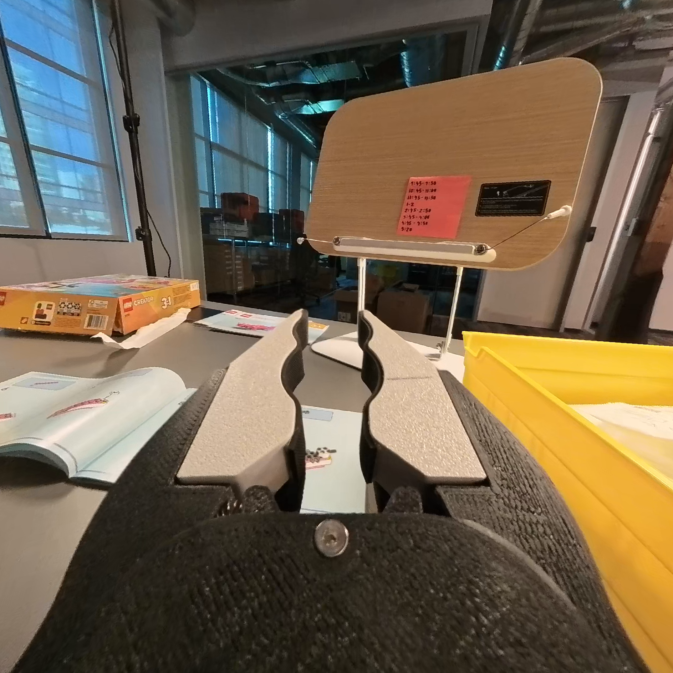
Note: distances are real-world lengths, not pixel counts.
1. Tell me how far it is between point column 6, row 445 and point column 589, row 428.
about 12.6 inches
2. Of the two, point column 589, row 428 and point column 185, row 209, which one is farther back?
point column 185, row 209
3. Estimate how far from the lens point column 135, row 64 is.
about 109.8 inches
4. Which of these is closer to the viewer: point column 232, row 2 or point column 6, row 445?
point column 6, row 445
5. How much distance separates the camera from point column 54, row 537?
about 6.1 inches
